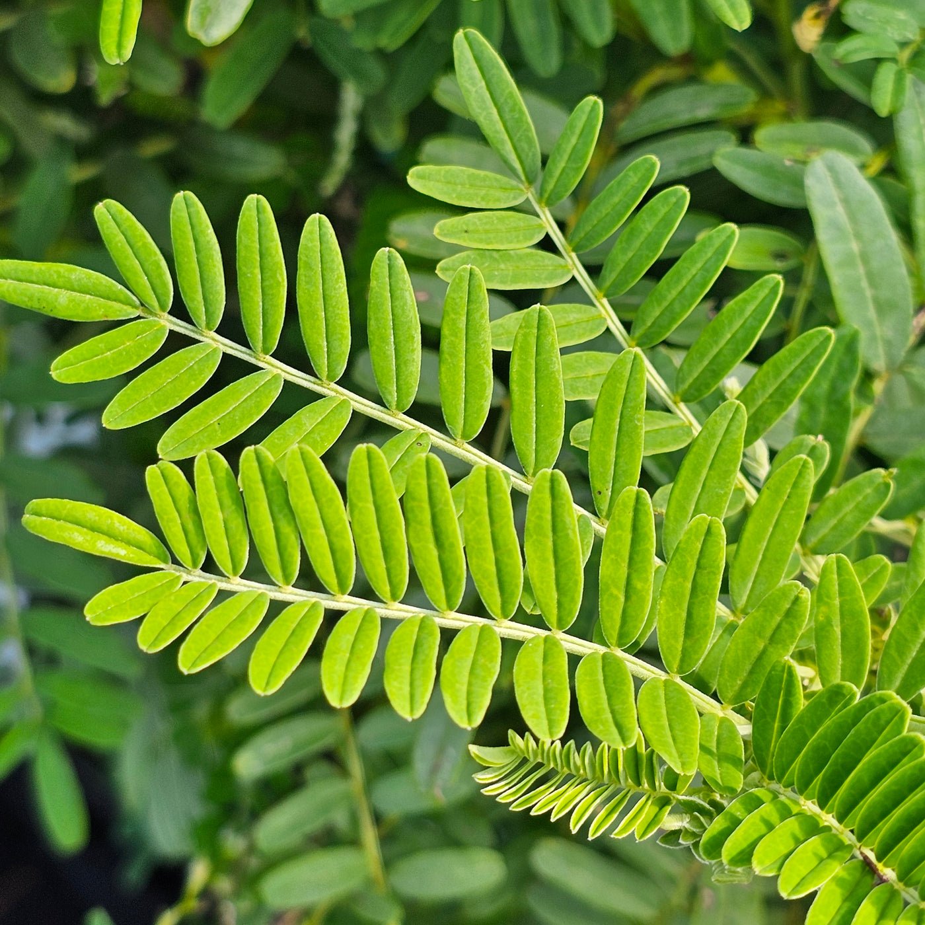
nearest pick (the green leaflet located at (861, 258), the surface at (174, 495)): The surface at (174, 495).
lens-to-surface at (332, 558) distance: 15 cm.
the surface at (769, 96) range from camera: 23 cm.
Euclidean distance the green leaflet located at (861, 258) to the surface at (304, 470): 8 cm.
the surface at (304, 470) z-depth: 14 cm.
